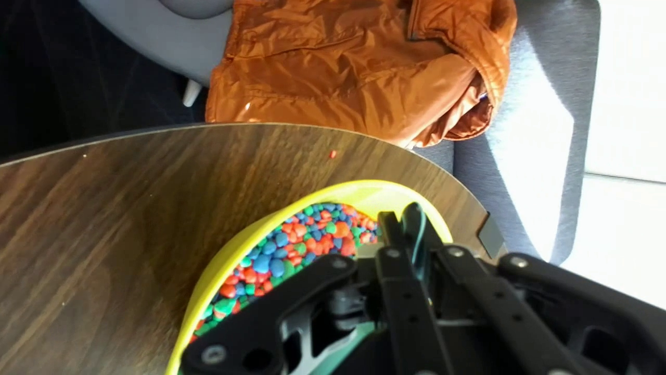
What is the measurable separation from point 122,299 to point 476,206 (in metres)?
0.288

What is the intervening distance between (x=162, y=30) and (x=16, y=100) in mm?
479

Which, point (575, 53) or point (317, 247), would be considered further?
point (575, 53)

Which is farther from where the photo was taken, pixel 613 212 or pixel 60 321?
pixel 613 212

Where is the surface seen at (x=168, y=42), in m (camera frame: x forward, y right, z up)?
(0.721, -0.316, 0.278)

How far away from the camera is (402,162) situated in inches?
10.84

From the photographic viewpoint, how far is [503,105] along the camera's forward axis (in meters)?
1.389

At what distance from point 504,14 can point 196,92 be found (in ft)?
2.841

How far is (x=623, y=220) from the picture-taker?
1.684 meters

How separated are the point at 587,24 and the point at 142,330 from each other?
1.515 m

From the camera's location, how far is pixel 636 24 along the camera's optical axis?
53.63 inches

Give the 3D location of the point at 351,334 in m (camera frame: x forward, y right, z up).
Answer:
(0.124, 0.005, -0.047)

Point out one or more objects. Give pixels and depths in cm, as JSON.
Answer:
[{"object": "orange jacket", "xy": [354, 78], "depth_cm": 68.3}]

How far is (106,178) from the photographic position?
0.162 m

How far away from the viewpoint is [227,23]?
824 mm

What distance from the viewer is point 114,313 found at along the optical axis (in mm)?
174

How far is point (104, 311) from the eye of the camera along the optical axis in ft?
0.561

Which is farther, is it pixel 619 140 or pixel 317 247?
pixel 619 140
